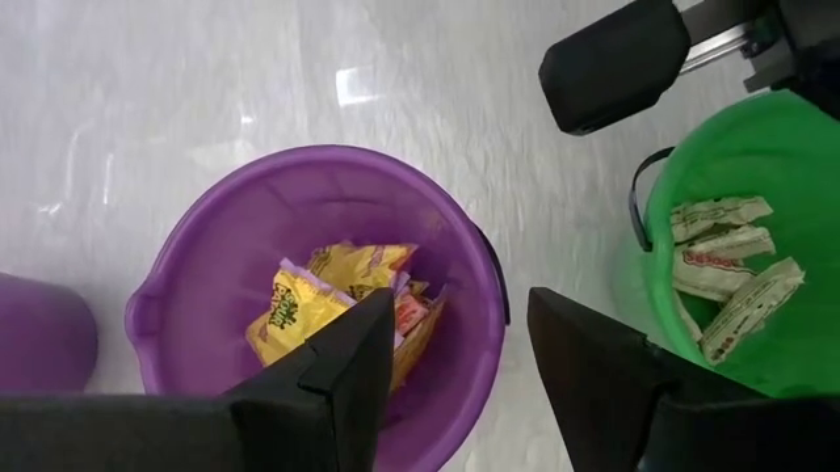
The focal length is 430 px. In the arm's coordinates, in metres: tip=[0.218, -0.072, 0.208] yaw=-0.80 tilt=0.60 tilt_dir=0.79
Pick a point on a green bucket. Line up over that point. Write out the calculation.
Green bucket: at (763, 151)
Where the gripper would land: (445, 333)
Offset right in the picture ~ 0.175 m
Offset up in the picture ~ 0.095 m
Picture right, in the arm's axes = (cos(yaw), sin(yaw)) = (cos(-0.80), sin(-0.80)) = (0.697, -0.717)
Picture up, in the arm's axes = (-sin(yaw), cos(yaw)) = (0.717, 0.697)
Move = offset right * picture right + offset up * picture up = 0.175 * (0.697, -0.717) + 0.095 * (0.717, 0.697) = (0.190, -0.059) m
Goal = tip + move = (0.218, -0.072) + (0.190, -0.059) = (0.408, -0.131) m
Length of the move = sqrt(0.190**2 + (-0.059)**2) = 0.199 m
Lined up already (within 0.02 m)? 0.199 >= 0.02, so no
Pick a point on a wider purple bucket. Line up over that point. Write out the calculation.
Wider purple bucket: at (319, 196)
Where the gripper would land: (445, 333)
Offset right in the picture ~ -0.069 m
Offset up in the picture ~ 0.074 m
Picture right, in the arm's axes = (cos(yaw), sin(yaw)) = (cos(-0.80), sin(-0.80)) = (0.697, -0.717)
Picture up, in the arm's axes = (-sin(yaw), cos(yaw)) = (0.717, 0.697)
Move = offset right * picture right + offset up * picture up = -0.069 * (0.697, -0.717) + 0.074 * (0.717, 0.697) = (0.005, 0.101) m
Goal = tip + move = (0.218, -0.072) + (0.005, 0.101) = (0.223, 0.029) m
Length of the move = sqrt(0.005**2 + 0.101**2) = 0.101 m
Lined up already (within 0.02 m)? 0.101 >= 0.02, so no
